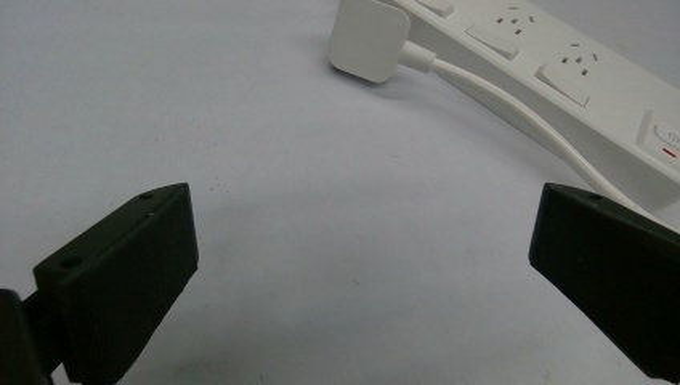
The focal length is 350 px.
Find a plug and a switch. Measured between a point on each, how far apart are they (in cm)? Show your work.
Plug: at (369, 48), depth ≈ 17.6 cm
Switch: at (550, 76), depth ≈ 18.4 cm
Gap in the image plane ≈ 9.8 cm
Depth gap = 18.4 − 17.6 = 0.8 cm
Total distance = √(gap in the image plane² + depth gap²) = √(9.8² + 0.8²) = 9.8 cm
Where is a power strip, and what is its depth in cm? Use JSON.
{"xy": [600, 100], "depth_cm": 18.6}
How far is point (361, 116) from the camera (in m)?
0.177
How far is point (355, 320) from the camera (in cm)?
12.3
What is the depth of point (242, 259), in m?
0.126
